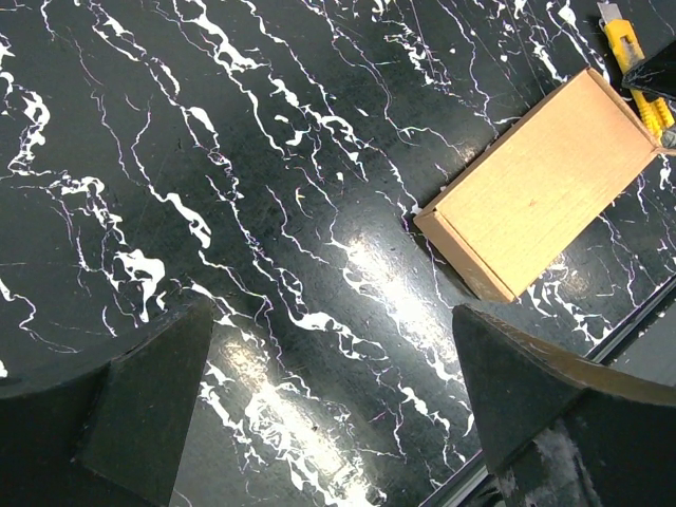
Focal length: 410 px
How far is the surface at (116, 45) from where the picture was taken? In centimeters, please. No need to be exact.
Estimated at 33 centimetres.

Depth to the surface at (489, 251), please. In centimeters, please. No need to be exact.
The surface at (489, 251) sits about 30 centimetres away.

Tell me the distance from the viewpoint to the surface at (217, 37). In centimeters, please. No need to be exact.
It's 34 centimetres away.

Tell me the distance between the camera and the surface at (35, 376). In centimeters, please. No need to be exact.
7 centimetres from the camera.

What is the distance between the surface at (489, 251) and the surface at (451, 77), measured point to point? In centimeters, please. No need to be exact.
Straight line: 17 centimetres.

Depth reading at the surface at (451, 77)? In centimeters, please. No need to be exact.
It's about 36 centimetres away.

